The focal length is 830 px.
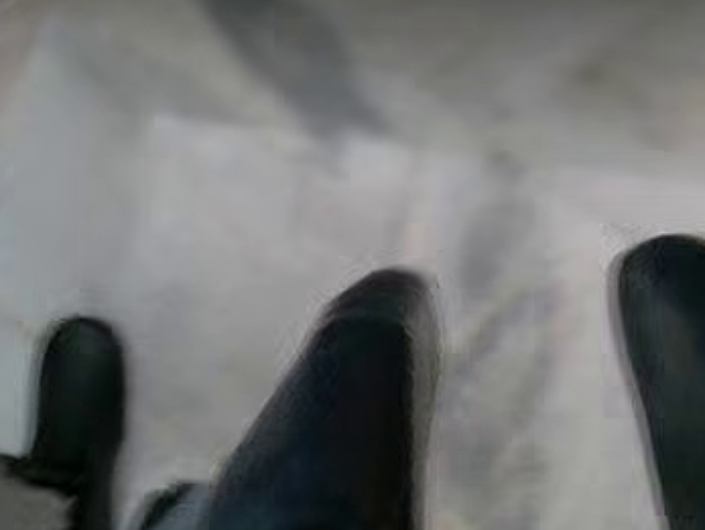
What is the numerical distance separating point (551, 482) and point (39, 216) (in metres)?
0.44

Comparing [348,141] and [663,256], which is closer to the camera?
[663,256]

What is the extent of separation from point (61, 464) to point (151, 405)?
78mm

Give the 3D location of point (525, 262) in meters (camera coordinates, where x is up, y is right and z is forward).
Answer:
(0.002, 0.134, 0.635)

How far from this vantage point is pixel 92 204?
64.8 centimetres

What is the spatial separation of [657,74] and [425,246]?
0.27 meters

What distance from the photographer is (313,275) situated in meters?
0.64

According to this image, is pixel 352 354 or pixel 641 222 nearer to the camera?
pixel 352 354

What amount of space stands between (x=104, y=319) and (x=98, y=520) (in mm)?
147

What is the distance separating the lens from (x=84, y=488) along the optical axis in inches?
23.13

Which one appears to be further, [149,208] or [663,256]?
[149,208]

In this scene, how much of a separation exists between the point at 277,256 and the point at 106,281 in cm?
13.2

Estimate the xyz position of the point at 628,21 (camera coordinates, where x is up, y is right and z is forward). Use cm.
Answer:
(22.3, 25.2, 73.0)

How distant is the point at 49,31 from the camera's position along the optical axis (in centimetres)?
69.2

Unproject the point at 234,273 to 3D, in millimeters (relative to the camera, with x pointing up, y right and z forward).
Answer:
(-5, -90, 638)

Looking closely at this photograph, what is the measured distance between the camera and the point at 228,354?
0.64 metres

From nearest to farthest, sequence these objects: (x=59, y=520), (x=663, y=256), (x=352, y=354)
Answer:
(x=352, y=354) < (x=663, y=256) < (x=59, y=520)

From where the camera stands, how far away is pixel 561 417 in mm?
621

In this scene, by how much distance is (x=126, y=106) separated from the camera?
66.0 cm

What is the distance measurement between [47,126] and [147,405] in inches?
9.16

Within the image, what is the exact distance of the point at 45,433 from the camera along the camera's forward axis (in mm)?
590

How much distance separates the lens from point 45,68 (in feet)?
2.22

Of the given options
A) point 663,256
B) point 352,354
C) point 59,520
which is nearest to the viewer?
point 352,354
